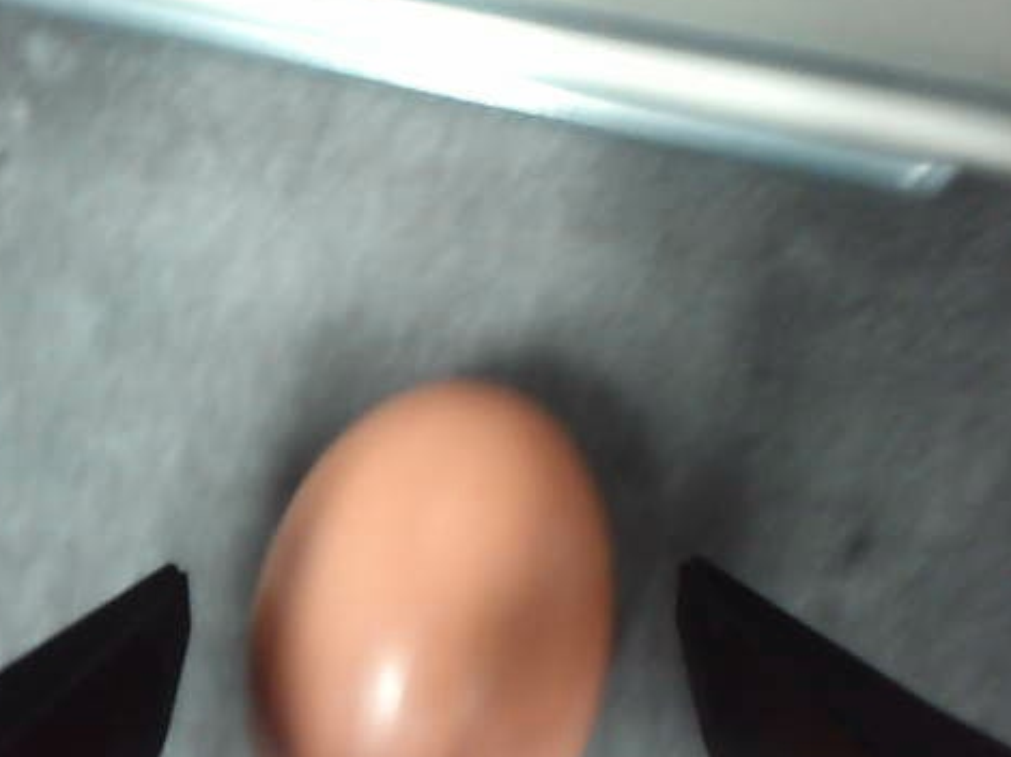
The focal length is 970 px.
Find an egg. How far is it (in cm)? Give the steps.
Pixel: (431, 609)
Endpoints: (252, 630), (609, 630)
Size in the image = 609 - 252 = 357 px
Actual size ~ 4.3 cm
Depth = focal length * actual size / size in the image = 970 * 4.3 / 357 = 11.7 cm
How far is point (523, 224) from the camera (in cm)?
14.8
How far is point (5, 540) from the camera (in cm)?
15.0
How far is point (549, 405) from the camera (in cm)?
14.3
